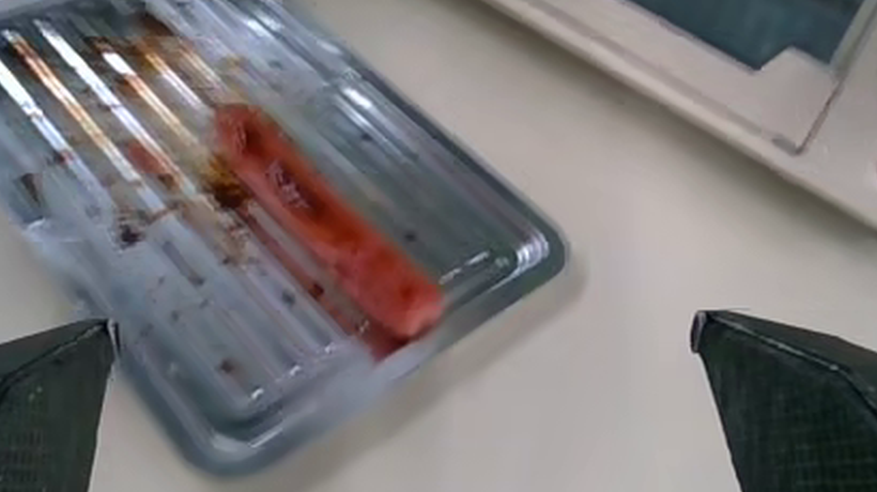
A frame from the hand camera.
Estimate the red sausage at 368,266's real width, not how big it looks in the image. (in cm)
1.8

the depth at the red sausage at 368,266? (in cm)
25.7

